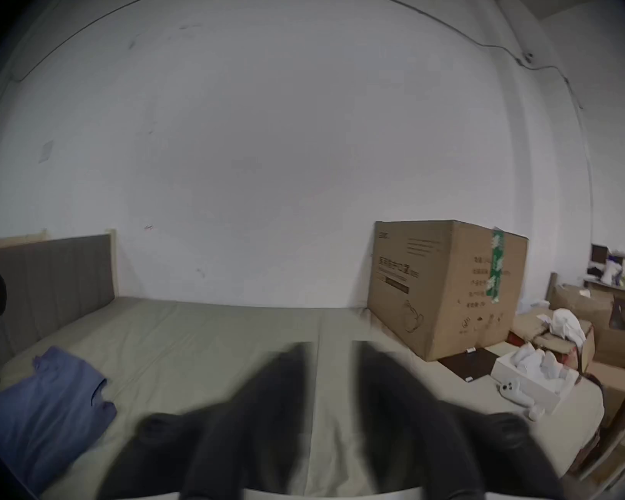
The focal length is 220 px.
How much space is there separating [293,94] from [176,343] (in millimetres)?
1313

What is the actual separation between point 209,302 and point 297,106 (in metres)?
1.16

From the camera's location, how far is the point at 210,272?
1073mm

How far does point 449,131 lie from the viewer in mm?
1139

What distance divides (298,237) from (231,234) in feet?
1.14

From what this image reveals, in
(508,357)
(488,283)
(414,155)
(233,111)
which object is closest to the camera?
(508,357)

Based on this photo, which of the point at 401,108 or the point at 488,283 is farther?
the point at 401,108

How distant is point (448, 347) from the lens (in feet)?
2.08

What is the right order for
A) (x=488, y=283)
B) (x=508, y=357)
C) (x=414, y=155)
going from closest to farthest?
1. (x=508, y=357)
2. (x=488, y=283)
3. (x=414, y=155)

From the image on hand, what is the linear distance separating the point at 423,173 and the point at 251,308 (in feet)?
4.11

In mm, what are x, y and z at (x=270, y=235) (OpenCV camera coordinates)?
(-216, -72, 1106)

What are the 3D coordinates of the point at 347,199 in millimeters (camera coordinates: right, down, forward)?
(185, -273, 1143)

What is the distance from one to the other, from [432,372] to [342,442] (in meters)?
0.40

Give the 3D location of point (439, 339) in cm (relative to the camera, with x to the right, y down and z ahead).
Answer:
(43.4, 31.0, 62.5)

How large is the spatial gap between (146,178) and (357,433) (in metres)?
1.44

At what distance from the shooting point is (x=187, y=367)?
52.3 centimetres

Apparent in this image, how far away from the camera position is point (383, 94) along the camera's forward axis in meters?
1.07

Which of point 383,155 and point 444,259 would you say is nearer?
point 444,259

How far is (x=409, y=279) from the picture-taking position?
0.82m

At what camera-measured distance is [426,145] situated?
1.14m

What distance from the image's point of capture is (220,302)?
109.2 centimetres

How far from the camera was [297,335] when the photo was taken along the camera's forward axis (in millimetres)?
823

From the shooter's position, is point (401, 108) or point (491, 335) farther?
point (401, 108)
